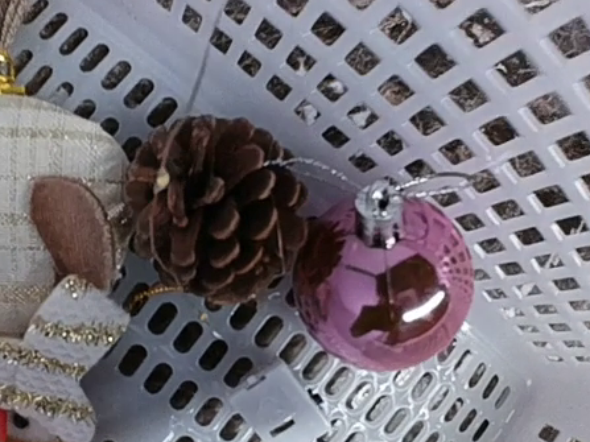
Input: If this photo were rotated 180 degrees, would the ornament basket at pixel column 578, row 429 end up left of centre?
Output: Yes.
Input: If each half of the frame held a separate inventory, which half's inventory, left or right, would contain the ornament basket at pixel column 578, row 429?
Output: Right.
